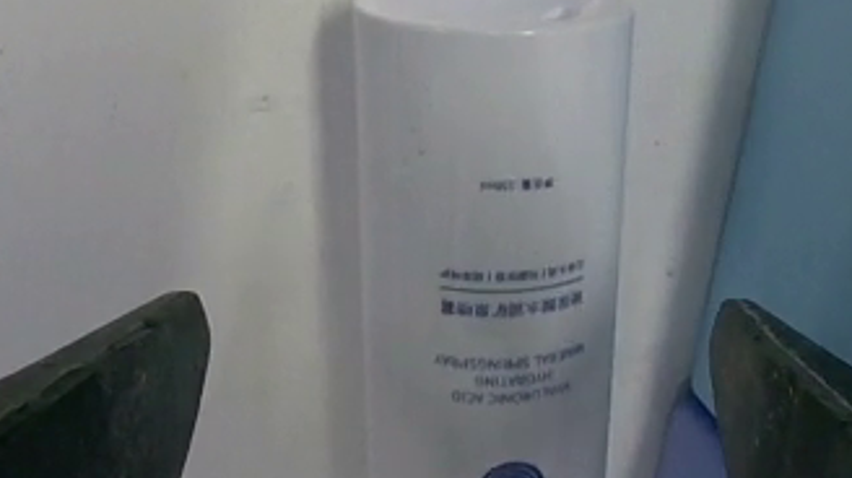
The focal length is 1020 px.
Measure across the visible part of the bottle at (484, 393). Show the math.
True size ≈ 4.0 cm
Endpoints: (367, 393), (609, 393)
Size in pixels = 609 - 367 = 242 px
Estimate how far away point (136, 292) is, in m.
0.180
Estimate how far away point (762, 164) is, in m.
0.194
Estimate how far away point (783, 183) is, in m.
0.187
